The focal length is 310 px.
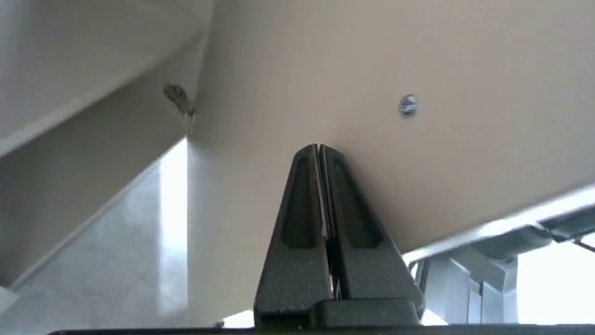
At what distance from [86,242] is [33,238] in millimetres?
147

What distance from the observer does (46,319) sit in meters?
0.51

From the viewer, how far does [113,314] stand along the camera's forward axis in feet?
1.80

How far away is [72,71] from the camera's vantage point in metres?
0.33

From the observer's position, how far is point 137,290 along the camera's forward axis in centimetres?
58.1

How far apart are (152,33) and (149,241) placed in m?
0.42

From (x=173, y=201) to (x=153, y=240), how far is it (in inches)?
3.75

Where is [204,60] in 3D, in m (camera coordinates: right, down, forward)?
(-0.132, -0.159, 0.438)

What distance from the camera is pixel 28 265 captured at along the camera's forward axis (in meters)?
0.43

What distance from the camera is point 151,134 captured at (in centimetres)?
56.1

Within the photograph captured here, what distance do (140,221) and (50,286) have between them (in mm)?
180

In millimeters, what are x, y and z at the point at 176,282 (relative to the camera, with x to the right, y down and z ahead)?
(-248, 230, 621)

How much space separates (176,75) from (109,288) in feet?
1.36

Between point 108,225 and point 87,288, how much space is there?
0.12 m

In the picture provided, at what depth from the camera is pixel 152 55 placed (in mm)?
370

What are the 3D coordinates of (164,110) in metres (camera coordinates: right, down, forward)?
(-0.248, -0.114, 0.566)

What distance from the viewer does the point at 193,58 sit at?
45.7 centimetres

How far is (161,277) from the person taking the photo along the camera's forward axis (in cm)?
61.0
